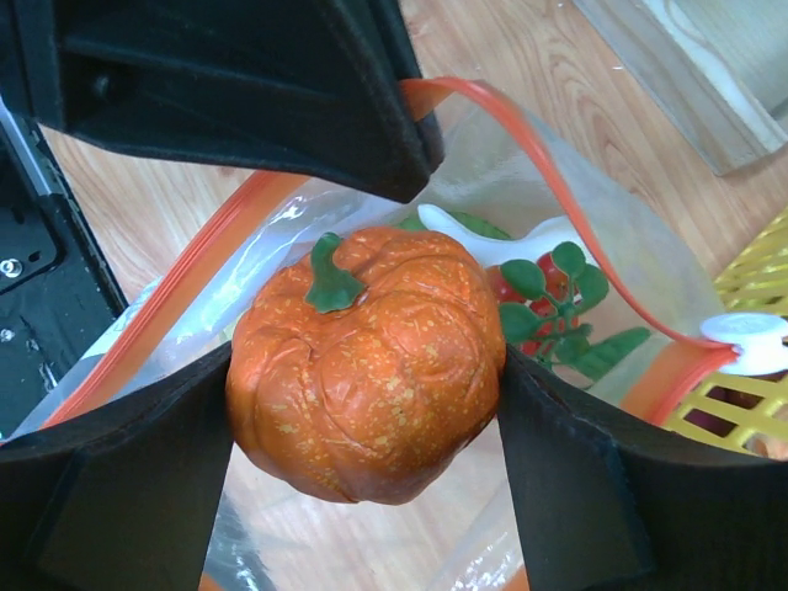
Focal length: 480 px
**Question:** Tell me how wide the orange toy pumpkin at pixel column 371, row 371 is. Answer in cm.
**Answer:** Approx. 6.5 cm.

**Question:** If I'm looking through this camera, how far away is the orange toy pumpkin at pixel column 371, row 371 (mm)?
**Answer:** Approx. 102 mm.

